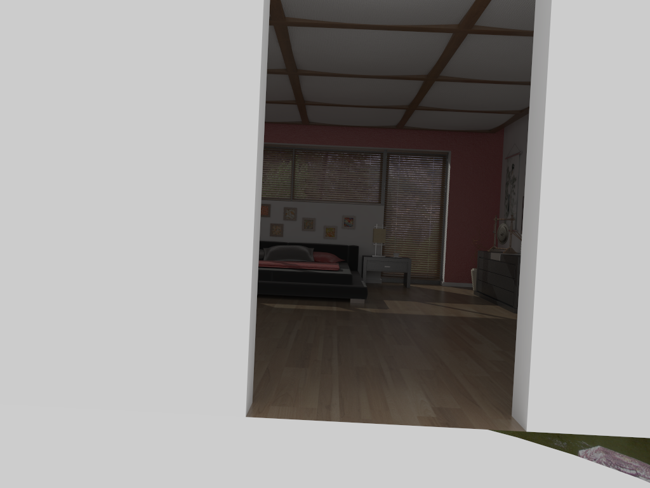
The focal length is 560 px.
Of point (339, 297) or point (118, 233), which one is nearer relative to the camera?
point (118, 233)

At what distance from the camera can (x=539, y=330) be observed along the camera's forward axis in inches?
93.9

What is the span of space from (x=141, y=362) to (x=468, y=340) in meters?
2.76

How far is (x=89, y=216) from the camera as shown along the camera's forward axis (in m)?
2.40

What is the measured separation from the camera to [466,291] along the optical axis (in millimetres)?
8134

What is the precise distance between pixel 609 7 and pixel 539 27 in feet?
0.90

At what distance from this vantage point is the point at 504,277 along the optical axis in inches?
255

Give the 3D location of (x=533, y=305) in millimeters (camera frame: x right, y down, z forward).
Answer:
(884, 260, 2387)

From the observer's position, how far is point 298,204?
28.5 feet

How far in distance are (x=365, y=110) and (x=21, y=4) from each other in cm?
524

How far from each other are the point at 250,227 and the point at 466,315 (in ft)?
12.7

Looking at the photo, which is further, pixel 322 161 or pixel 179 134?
pixel 322 161

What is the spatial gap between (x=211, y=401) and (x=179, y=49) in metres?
1.50

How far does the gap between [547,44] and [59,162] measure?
212 cm

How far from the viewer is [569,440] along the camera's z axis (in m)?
14.2

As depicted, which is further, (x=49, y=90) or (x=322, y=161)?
(x=322, y=161)

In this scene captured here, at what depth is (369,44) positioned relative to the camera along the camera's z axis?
4601 millimetres

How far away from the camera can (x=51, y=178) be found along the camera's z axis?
2.40 meters

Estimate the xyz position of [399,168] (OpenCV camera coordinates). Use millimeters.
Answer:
(1189, -1199, 8975)

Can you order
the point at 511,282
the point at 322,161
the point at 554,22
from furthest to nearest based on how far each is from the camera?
the point at 322,161
the point at 511,282
the point at 554,22

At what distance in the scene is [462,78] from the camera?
18.4 feet

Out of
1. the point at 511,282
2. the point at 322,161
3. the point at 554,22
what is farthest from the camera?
the point at 322,161

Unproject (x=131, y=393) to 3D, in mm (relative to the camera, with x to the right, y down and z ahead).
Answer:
(-834, 643, 2420)
